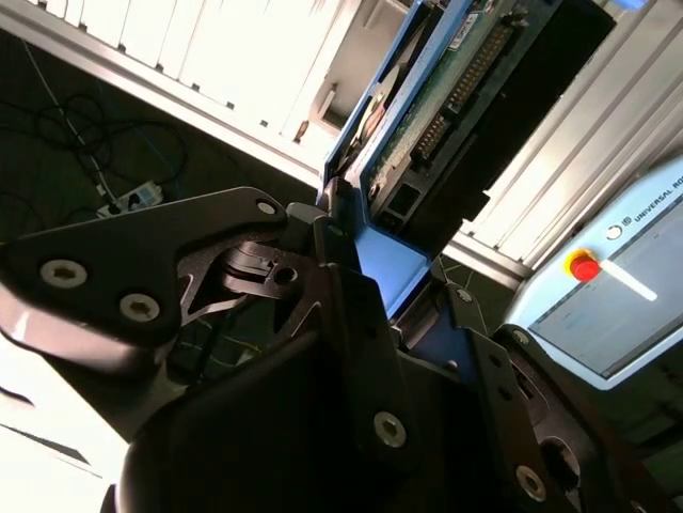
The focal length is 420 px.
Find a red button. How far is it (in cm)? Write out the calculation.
Pixel: (584, 267)
Opposite edges: (575, 258), (594, 277)
Apparent span = sqrt((594 - 575)^2 + (277 - 258)^2) = 27 px
True span ≈ 3.0 cm
Depth = focal length * true span / apparent span = 420 * 3.0 / 27 = 46.7 cm
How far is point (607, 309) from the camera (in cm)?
53.4
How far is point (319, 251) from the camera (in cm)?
10.7
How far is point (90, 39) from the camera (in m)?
0.42
